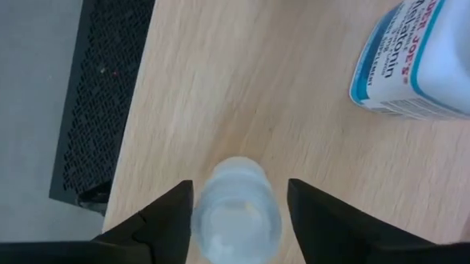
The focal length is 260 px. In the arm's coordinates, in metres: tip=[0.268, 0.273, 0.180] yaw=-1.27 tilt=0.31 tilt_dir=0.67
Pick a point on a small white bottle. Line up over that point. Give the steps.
Small white bottle: at (235, 225)
Where the gripper would land: (240, 192)
Offset right in the picture ≈ -0.001 m
Offset up in the picture ≈ -0.006 m
Picture right, in the arm's axes = (cos(yaw), sin(yaw)) = (cos(-1.27), sin(-1.27)) = (0.296, -0.955)
Picture up, in the arm's axes = (-sin(yaw), cos(yaw)) = (0.955, 0.296)
Move = offset right · picture right + offset up · picture up = -0.001 · (0.296, -0.955) + (-0.006) · (0.955, 0.296) = (-0.006, -0.001) m
Target = tip + move = (0.268, 0.273) + (-0.006, -0.001) = (0.262, 0.272) m
Distance to move = √((-0.006)² + (-0.001)²) = 0.006 m
Lined up to begin with (within 0.02 m)? 0.006 < 0.02, so yes
